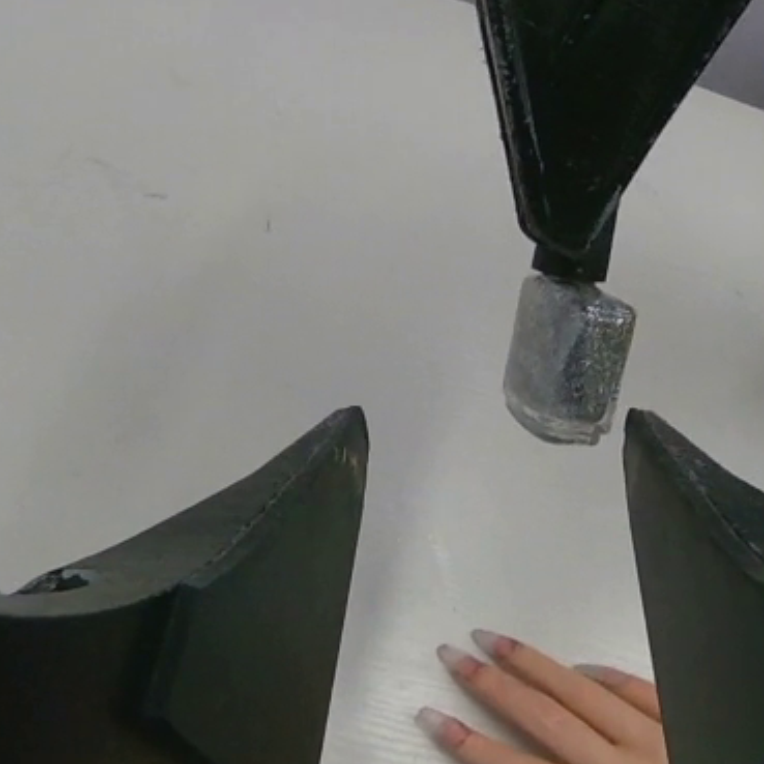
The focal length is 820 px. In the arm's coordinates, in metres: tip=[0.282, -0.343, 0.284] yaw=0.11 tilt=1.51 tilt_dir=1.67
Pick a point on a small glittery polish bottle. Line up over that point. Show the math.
Small glittery polish bottle: at (570, 361)
Going straight down, the gripper lands at: (357, 715)
Gap right in the picture ≈ 0.015 m
Gap up in the picture ≈ 0.014 m
Picture right, in the arm's axes = (cos(yaw), sin(yaw)) = (cos(0.11), sin(0.11)) = (0.994, 0.110)
Picture up, in the arm's axes = (-sin(yaw), cos(yaw)) = (-0.110, 0.994)
Move = gap right · picture right + gap up · picture up = 0.015 · (0.994, 0.110) + 0.014 · (-0.110, 0.994) = (0.013, 0.016) m
Goal = tip + move = (0.282, -0.343) + (0.013, 0.016) = (0.295, -0.327) m
Length of the move = √(0.013² + 0.016²) = 0.021 m
Already lined up (within 0.02 m)? 0.021 ≥ 0.02, so no
